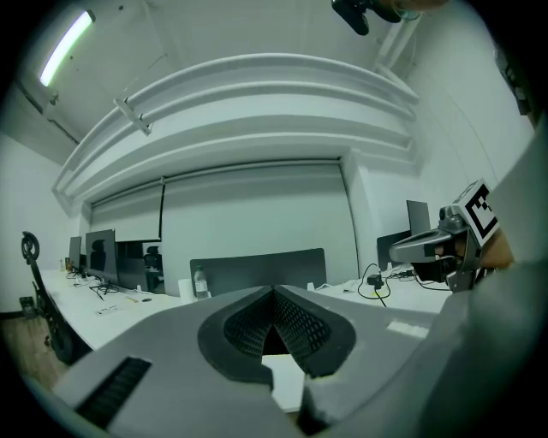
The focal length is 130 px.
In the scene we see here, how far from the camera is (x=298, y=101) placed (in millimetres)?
888

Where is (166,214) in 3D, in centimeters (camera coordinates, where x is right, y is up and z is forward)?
(-100.7, 5.1, 101.3)

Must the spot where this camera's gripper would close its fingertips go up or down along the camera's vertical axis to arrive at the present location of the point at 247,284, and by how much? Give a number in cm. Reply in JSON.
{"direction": "down", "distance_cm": 31.6}

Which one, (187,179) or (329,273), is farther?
(187,179)

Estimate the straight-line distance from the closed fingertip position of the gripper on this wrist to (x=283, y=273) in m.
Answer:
0.643

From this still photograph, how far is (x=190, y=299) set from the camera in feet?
1.853

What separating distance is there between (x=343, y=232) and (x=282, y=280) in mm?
669

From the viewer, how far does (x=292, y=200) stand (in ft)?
3.450

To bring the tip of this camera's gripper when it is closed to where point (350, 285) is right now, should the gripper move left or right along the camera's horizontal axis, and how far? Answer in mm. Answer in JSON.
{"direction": "right", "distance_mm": 419}

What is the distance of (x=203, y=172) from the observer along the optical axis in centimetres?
106.5

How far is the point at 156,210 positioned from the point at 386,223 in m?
2.068

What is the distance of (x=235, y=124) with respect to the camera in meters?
0.891

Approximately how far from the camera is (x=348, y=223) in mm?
1028

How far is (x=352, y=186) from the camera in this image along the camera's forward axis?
3.326 feet

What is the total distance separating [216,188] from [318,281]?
1060 millimetres

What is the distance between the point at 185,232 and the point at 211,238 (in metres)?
0.264

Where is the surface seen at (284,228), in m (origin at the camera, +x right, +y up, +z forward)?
(0.085, -0.072, 1.008)

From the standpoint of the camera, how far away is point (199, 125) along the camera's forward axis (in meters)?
0.836

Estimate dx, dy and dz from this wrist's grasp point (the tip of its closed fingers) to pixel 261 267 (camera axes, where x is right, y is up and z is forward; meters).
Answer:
(-0.077, -0.216, 0.593)

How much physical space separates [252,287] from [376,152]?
1.523m

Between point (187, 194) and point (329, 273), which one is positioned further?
point (187, 194)

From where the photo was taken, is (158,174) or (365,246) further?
(158,174)

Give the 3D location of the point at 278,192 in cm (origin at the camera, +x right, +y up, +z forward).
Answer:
(4.0, 22.4, 106.1)

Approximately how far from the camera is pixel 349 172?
3.348 feet

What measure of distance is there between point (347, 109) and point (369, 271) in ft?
4.783
